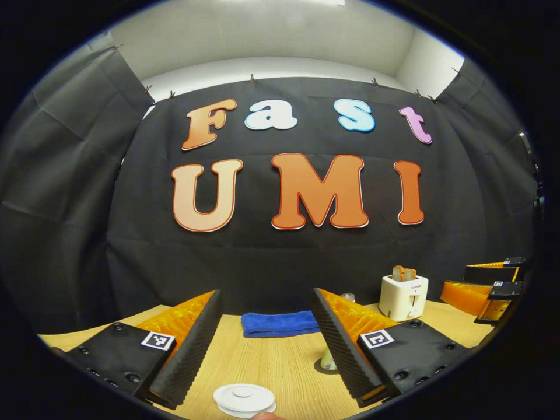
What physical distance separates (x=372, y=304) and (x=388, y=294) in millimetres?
168

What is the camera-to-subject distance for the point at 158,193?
2.341ft

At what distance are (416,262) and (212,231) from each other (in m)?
0.80

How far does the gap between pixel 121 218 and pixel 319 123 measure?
3.299ft

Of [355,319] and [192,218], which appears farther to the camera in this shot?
[192,218]

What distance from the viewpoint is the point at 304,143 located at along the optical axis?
703 mm

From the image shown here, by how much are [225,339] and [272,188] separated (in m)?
0.61

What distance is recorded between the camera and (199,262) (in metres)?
0.65

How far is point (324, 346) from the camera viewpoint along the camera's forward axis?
370mm

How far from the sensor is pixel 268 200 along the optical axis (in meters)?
0.67

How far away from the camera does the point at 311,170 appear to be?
66.5 cm

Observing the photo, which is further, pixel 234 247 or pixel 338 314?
pixel 234 247

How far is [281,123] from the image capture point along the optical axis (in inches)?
29.00

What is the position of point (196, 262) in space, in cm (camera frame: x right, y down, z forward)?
(-32.3, 23.6, 65.2)

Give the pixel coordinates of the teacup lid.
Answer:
[244,397]

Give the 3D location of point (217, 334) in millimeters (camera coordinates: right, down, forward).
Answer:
(-189, 455, 448)

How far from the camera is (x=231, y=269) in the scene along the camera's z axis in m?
0.64

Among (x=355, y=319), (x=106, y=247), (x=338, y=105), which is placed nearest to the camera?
(x=355, y=319)
